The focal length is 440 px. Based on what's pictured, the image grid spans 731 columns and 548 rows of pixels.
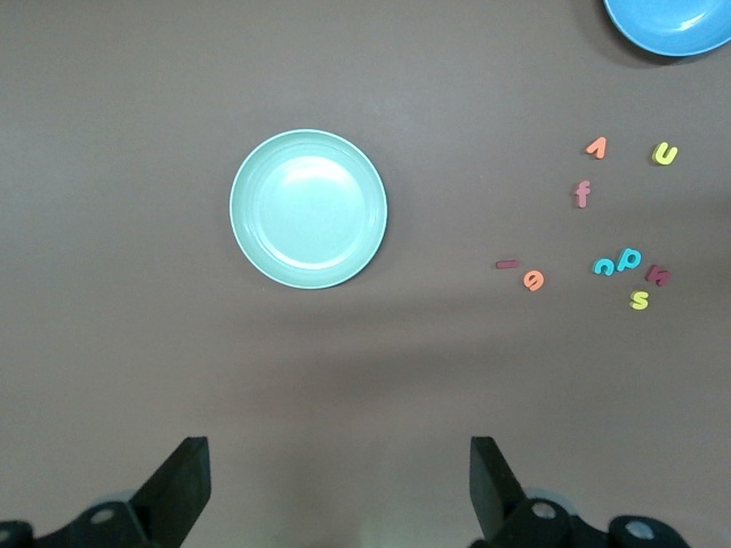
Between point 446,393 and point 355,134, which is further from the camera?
point 446,393

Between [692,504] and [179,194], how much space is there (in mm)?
838

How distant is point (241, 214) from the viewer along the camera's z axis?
1.839 ft

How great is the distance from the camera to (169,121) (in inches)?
21.95

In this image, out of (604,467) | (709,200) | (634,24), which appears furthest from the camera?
(604,467)

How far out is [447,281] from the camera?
0.59 metres

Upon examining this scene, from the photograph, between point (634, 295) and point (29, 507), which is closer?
point (634, 295)

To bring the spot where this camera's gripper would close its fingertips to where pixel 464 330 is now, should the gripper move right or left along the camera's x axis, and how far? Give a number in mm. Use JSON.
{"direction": "right", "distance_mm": 139}

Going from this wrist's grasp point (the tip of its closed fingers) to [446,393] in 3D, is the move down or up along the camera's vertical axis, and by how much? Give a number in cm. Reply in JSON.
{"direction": "down", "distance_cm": 9.7}

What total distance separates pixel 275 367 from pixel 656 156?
22.11 inches

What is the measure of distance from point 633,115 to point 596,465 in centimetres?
47.6

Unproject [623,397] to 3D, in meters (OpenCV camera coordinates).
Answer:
(0.352, 0.165, 0.609)

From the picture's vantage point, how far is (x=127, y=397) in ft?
2.06

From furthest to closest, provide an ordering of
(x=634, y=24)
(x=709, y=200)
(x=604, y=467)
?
(x=604, y=467) > (x=709, y=200) > (x=634, y=24)

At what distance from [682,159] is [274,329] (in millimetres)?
567

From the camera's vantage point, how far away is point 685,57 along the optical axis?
0.53m

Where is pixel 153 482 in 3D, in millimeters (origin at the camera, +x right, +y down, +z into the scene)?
(-58, 55, 119)

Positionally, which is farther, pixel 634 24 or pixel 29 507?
pixel 29 507

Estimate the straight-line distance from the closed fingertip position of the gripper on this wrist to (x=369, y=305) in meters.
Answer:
0.43

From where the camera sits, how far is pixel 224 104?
55.2 centimetres

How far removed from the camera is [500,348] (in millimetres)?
601

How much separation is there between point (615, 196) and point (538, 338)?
207mm

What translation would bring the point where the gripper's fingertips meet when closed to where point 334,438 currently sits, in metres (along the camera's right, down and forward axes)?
(-0.040, 0.167, 0.467)

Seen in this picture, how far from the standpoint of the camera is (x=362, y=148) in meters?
0.56

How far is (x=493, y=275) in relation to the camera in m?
0.58

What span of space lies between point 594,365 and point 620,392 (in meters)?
0.06

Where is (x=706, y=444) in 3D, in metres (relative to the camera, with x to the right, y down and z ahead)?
(0.475, 0.233, 0.618)
